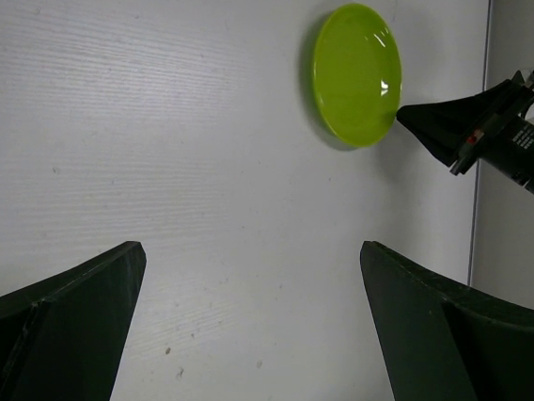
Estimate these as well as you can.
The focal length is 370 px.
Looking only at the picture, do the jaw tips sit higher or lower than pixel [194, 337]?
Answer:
higher
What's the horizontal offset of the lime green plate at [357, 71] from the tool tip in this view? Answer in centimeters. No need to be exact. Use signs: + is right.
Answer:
11
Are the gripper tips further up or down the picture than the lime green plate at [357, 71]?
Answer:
down
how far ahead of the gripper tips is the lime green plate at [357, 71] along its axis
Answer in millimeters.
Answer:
296
